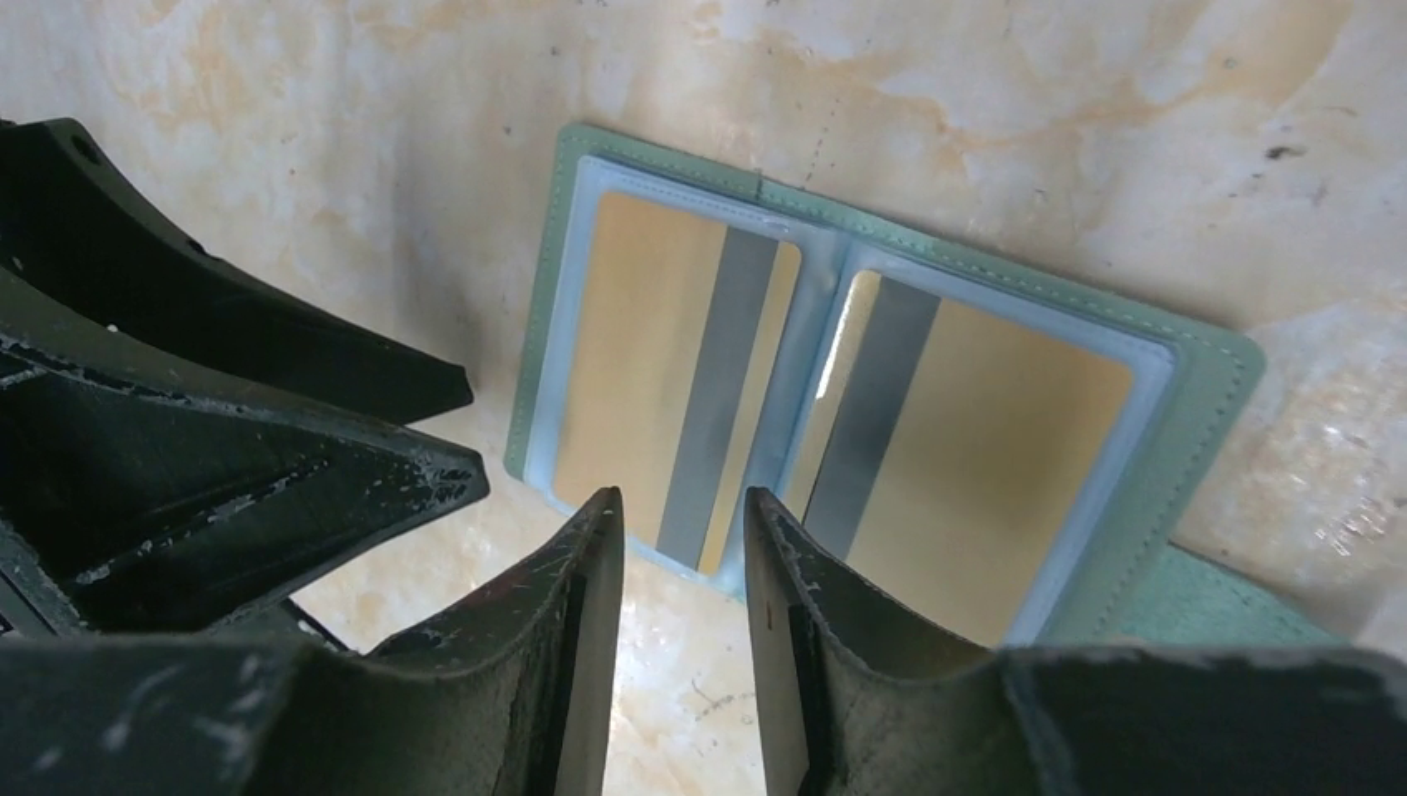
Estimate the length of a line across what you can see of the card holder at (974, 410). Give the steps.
True size: about 16.1 cm
Opposite edges: (531, 313), (1171, 525)
Apparent size = sqrt((1171 - 531)^2 + (525 - 313)^2) = 674 px
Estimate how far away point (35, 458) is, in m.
0.13
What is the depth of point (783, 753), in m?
0.09
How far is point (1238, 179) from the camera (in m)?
0.12
